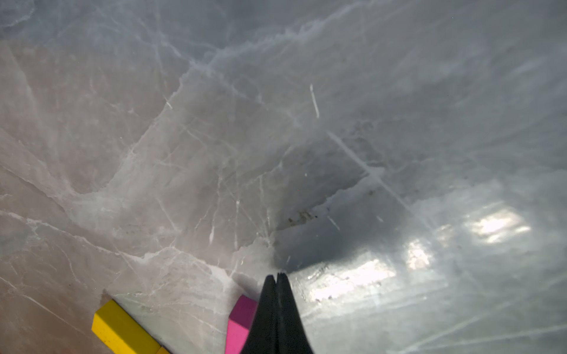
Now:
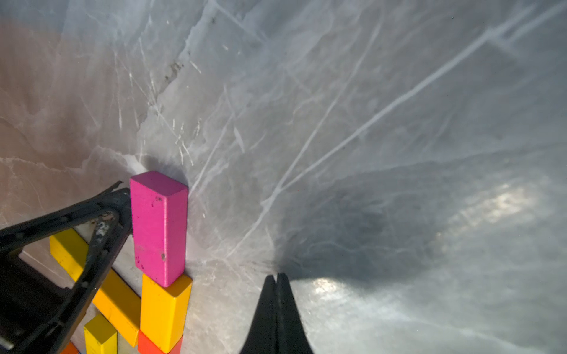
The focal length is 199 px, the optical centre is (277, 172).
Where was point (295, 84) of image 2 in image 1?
[464, 275]
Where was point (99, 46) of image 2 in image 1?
[197, 164]
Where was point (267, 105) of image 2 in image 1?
[420, 280]
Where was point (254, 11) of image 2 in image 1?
[429, 202]
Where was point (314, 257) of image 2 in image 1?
out of view
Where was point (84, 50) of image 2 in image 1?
[173, 160]
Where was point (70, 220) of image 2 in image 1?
moved
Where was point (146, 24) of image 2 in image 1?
[274, 166]
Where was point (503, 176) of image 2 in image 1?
out of view
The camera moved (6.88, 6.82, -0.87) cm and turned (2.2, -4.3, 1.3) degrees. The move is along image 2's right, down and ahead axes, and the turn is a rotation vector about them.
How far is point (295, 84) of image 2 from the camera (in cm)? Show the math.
Same point in image 1: (464, 275)
Lens distortion: small, but non-square pixels can throw off triangulation
Depth ≈ 7.6 cm
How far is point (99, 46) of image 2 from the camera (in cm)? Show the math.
Same point in image 1: (197, 164)
Lens distortion: small, but non-square pixels can throw off triangulation
Depth ≈ 11.3 cm
